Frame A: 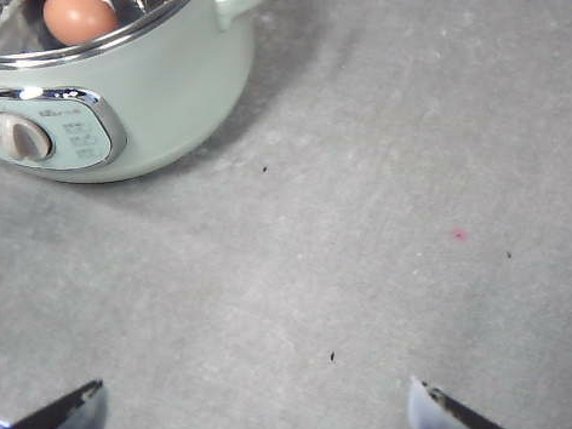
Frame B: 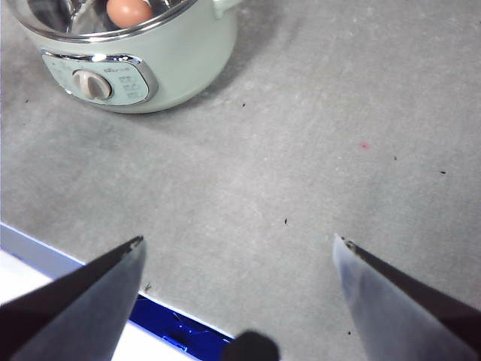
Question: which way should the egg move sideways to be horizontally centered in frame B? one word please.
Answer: right

